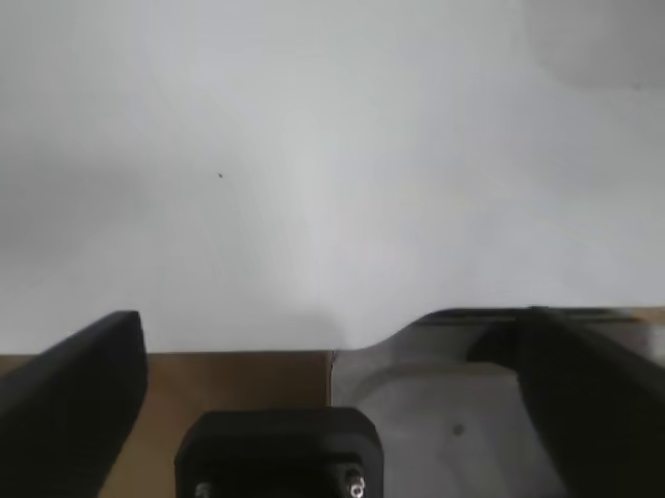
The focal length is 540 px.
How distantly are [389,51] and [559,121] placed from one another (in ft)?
0.34

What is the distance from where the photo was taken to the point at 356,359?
0.32m

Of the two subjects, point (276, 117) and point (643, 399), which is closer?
point (643, 399)

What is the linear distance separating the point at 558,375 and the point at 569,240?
223 millimetres

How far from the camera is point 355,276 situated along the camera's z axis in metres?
0.30

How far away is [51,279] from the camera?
11.72 inches

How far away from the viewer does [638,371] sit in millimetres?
89

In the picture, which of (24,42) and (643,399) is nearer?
(643,399)

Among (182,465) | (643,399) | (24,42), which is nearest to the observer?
(643,399)

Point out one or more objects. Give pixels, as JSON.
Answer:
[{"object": "grey floor", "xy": [436, 416]}]

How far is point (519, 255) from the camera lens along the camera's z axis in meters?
0.31

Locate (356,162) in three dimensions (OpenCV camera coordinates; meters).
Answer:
(0.010, -0.040, 0.294)

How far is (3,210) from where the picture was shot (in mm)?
291

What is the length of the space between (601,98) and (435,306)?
0.15 meters

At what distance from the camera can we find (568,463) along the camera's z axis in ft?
0.34

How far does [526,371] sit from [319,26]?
0.732 ft

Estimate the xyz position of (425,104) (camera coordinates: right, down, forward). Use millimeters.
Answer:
(47, -72, 294)

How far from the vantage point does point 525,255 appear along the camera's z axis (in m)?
0.31
